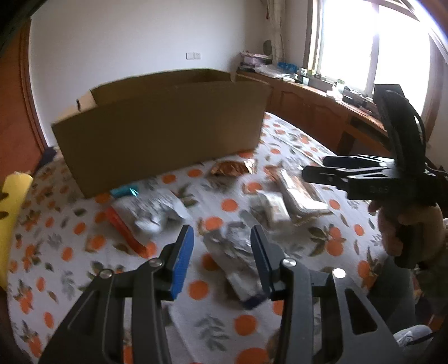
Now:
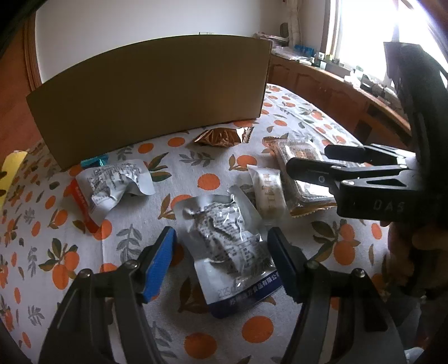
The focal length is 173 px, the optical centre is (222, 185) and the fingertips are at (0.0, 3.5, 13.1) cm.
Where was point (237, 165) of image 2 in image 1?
[248, 190]
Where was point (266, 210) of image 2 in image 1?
[276, 222]
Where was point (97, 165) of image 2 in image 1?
[130, 195]
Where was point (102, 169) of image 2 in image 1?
[138, 198]
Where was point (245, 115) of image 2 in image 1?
[246, 147]
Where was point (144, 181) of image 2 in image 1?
[178, 207]
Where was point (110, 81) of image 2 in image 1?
[138, 120]
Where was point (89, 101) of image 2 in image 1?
[118, 137]
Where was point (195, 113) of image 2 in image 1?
[208, 148]
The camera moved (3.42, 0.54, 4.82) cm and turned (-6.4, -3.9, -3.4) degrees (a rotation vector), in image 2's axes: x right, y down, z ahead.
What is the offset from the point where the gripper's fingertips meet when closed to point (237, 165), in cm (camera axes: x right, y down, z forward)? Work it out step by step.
Match in image 1: (248, 190)
Lens distortion: small
Corrected for the turn = (248, 190) rotated by (6.4, 3.9, 3.4) degrees = (261, 173)
Disparity in x = 261 - 237 = 24 px
Pixels from centre = 261 - 222 = 39 px
Depth = (focal length × move right - pixels from centre × move ahead) / disparity = (173 × 3.42 - 39 × 4.82) / 24 = (591.66 - 187.98) / 24 = 403.68 / 24 = 16.8 cm
Right of the camera = (x - centre x) × depth / focal length = (237 - 222) × 16.8 / 173 = 1.5 cm
Down from the camera = (y - centre y) × depth / focal length = (165 - 185) × 16.8 / 173 = -1.9 cm
Offset = (right, down, depth) - fingertips = (1.5, -1.9, 16.8) - (0.0, 3.5, 13.1) = (1.5, -5.4, 3.7) cm
If I closed now, would that point be between the fingertips? no
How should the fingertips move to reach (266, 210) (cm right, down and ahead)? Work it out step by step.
Match in image 1: (276, 222)
Lens distortion: too large to triangulate
Depth by eye ≈ 12.8 cm
Right of the camera ≈ 3.4 cm
Down from the camera ≈ 1.9 cm
Offset = (right, down, depth) - fingertips = (3.4, 1.9, 12.8) - (0.0, 3.5, 13.1) = (3.4, -1.6, -0.3) cm
If I closed now, would that point be between the fingertips? maybe
